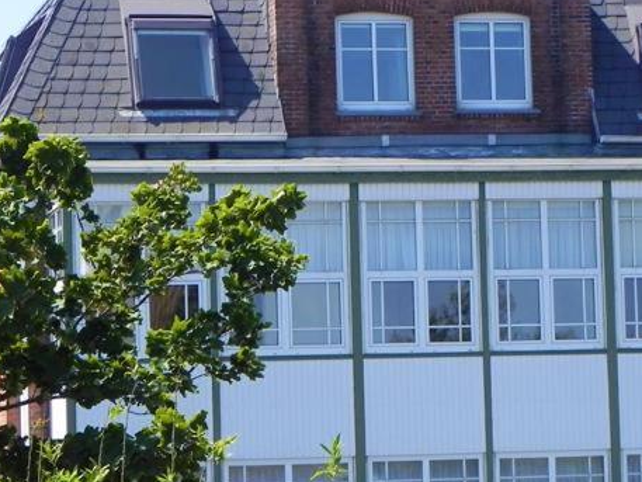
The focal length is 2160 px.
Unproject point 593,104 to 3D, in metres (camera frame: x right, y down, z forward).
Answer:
(3.67, -1.84, 29.21)

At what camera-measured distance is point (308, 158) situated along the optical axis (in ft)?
91.1

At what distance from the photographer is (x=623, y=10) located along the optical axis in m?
30.6

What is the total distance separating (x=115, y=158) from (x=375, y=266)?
357 cm

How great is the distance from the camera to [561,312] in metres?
26.8

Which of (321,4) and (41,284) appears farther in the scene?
(321,4)

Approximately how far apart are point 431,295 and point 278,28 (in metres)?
4.47

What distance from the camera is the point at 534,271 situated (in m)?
26.7

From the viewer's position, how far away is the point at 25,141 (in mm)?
17443

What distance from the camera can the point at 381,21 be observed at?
29.1 meters

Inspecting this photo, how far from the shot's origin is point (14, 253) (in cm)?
1642

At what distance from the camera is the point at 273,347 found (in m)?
25.9

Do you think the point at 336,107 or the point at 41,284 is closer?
the point at 41,284

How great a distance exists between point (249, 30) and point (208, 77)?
1149mm

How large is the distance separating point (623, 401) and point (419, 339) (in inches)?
104

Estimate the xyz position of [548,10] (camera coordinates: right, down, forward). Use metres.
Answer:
(3.09, -3.13, 29.43)

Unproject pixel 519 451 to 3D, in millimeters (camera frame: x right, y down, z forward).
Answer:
(2410, 2564, 26331)

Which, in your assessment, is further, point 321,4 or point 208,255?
point 321,4

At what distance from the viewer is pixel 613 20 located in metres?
30.5

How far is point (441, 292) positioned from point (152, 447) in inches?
428

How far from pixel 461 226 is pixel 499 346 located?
60.9 inches
